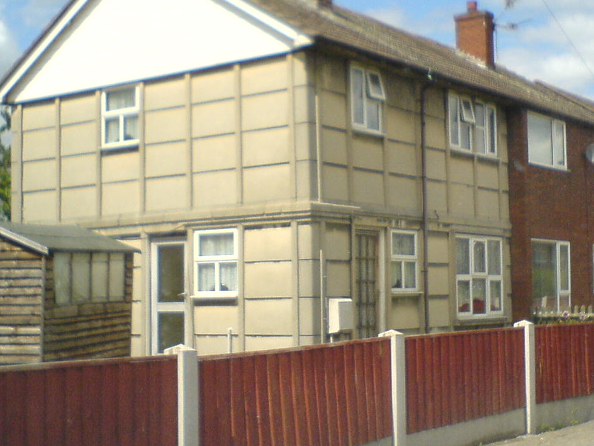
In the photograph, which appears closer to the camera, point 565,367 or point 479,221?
point 565,367

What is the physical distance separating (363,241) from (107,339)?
4.27 metres

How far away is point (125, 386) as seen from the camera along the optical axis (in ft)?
21.5

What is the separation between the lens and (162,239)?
16.0 meters

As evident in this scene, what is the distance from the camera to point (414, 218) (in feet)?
53.7

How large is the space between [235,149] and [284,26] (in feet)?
6.84

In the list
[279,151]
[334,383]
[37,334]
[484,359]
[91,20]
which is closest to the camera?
[334,383]

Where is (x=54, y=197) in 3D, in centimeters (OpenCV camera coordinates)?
(-438, -46, 1758)

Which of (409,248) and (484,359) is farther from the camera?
(409,248)

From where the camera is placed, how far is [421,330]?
16426 mm

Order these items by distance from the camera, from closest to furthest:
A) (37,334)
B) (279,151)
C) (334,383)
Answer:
(334,383) → (37,334) → (279,151)

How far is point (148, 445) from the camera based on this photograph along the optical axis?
662 cm

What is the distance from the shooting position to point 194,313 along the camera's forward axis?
1541 centimetres

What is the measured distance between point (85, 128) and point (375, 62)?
17.6 feet

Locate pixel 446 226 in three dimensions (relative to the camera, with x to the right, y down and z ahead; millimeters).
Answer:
(2715, 63, 17180)

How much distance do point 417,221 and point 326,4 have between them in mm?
4858

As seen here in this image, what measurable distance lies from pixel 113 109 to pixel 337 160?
456 cm

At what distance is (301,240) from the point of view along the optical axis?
14.2m

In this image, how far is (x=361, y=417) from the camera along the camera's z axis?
8.40 metres

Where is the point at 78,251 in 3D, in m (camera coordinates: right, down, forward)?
(-2.99, 0.39, 13.28)

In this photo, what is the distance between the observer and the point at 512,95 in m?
18.8

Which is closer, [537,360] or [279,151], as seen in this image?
[537,360]

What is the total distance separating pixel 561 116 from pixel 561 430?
1077 centimetres
